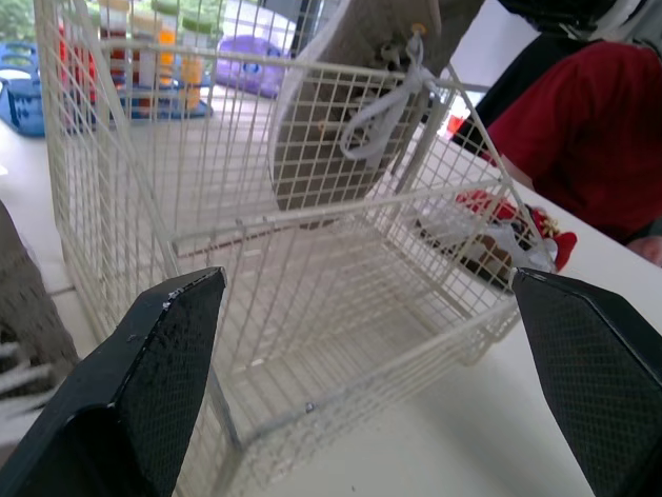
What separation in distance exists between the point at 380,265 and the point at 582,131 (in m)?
0.717

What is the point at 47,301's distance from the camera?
0.611ft

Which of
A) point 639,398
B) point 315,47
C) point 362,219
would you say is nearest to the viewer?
point 639,398

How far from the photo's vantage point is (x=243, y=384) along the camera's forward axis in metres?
0.249

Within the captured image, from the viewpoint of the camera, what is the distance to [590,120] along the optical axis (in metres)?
0.838

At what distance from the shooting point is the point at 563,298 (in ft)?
0.261

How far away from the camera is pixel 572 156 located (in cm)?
89.0

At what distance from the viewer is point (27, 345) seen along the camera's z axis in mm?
166

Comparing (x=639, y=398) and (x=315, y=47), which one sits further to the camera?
(x=315, y=47)

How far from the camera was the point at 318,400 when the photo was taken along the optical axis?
13.5cm

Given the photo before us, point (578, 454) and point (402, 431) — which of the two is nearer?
point (578, 454)

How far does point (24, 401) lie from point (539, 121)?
37.57 inches

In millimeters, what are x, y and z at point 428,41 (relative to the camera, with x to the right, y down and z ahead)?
(58, -123, 245)

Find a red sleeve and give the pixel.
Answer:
(601, 133)

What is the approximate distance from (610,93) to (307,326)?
837 mm

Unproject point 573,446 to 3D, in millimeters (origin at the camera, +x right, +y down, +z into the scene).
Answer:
(45, 37, 77)

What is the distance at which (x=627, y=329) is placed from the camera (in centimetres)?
6.6
